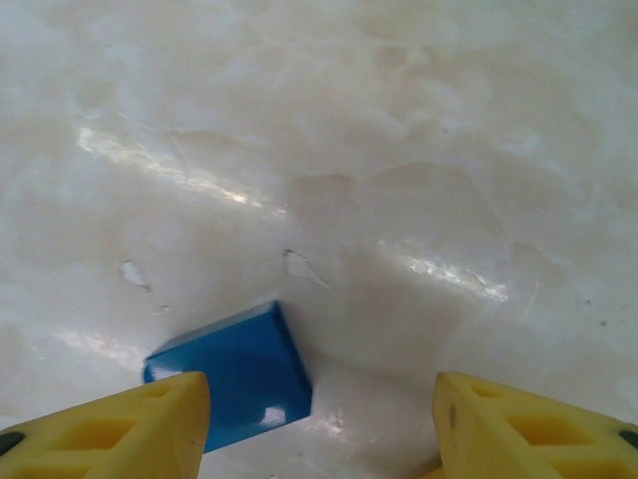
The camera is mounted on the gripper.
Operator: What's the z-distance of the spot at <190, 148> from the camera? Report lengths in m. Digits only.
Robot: 0.118
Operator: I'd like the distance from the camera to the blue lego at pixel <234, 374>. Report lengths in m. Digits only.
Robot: 0.108
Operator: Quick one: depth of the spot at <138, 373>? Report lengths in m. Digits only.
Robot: 0.124
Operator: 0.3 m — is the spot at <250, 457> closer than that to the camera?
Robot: yes
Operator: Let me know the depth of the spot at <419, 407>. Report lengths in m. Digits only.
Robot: 0.123
